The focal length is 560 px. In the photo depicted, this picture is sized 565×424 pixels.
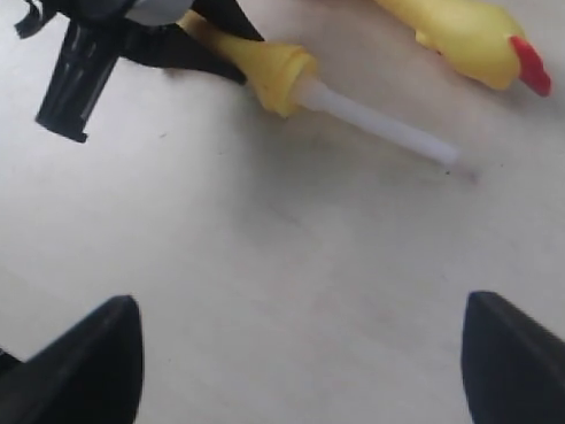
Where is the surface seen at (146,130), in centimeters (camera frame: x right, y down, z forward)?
(-8.6, -5.2, 36.0)

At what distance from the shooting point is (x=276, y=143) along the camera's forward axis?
34.5 centimetres

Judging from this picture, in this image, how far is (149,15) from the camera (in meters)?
0.209

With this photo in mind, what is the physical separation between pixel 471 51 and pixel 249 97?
135 millimetres

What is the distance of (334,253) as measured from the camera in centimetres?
33.2

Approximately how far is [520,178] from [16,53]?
1.083ft

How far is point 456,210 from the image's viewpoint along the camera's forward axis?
1.058 ft

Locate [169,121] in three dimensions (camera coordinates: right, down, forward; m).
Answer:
(-0.071, -0.057, 0.358)

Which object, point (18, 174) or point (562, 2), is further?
point (18, 174)

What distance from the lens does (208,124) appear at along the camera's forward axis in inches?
13.92

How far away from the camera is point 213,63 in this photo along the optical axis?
11.94 inches

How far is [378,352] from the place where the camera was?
0.322 meters

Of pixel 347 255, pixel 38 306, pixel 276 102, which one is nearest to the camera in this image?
pixel 276 102

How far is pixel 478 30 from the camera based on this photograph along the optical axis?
0.277 m

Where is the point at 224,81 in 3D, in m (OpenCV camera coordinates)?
(-0.037, -0.083, 0.354)

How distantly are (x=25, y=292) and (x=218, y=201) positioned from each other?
0.134 metres

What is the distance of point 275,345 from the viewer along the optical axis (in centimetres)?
33.3

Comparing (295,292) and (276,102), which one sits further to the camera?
(295,292)

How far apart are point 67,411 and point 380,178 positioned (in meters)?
0.264

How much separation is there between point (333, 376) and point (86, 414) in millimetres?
246

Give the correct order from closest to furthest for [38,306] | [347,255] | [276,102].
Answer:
[276,102]
[347,255]
[38,306]

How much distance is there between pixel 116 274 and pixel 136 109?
0.104m
